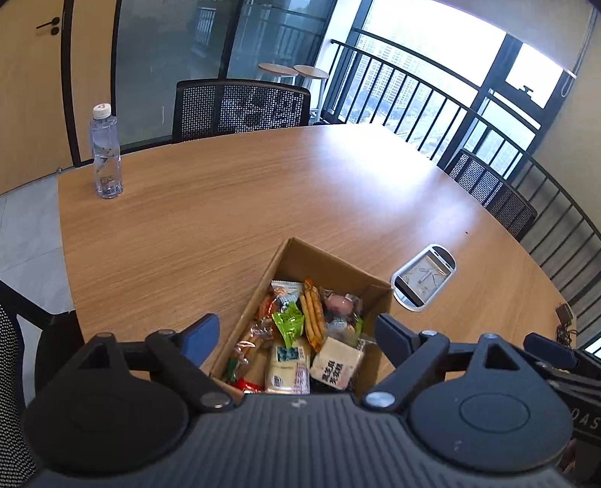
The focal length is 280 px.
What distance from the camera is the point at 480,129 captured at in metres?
1.473

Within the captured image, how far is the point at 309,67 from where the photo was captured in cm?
197.5

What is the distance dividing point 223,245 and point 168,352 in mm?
387

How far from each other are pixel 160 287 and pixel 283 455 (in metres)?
0.384

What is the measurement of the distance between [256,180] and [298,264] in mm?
291

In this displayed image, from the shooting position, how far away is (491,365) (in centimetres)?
7.8

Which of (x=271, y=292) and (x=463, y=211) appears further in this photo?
(x=463, y=211)

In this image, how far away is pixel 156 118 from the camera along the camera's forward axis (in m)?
1.716

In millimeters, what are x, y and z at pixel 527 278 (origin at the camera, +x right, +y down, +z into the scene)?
(744, 106, 696)

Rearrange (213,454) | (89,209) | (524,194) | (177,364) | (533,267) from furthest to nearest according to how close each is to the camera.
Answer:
(524,194), (533,267), (89,209), (177,364), (213,454)

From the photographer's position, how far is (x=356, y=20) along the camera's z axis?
1.926 metres

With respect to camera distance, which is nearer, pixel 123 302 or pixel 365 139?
pixel 123 302

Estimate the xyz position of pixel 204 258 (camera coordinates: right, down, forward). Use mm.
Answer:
(-152, 22, 428)

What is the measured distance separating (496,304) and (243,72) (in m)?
2.199

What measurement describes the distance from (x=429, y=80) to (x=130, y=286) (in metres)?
2.271

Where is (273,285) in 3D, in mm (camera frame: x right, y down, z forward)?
(-37, 57, 387)

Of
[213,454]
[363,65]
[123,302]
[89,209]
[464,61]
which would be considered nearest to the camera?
[213,454]

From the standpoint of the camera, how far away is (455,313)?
0.503 meters

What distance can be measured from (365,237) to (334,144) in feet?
1.300

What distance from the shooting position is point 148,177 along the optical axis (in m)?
0.517

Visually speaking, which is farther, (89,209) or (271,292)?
(89,209)

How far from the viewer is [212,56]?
162.6 cm

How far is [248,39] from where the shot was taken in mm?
1679
